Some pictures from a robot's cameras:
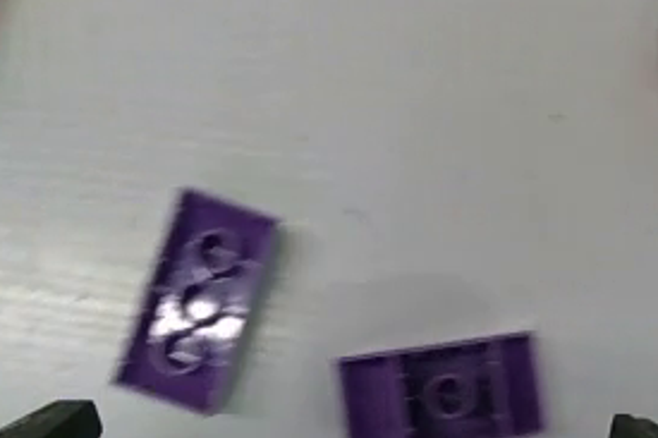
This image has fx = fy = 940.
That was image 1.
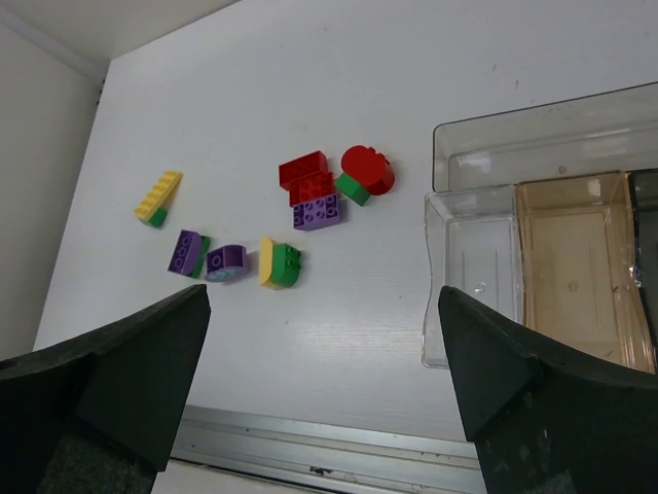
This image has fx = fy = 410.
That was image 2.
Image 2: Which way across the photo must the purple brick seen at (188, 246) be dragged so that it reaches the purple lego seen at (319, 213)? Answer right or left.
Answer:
Right.
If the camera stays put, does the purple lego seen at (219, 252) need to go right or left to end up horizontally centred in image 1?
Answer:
Right.
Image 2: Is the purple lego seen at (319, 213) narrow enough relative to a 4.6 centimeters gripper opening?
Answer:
Yep.
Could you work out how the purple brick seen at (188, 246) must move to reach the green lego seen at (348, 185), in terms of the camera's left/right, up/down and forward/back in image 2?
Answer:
Right: 22.2 centimeters / up: 7.1 centimeters / back: 9.9 centimeters.
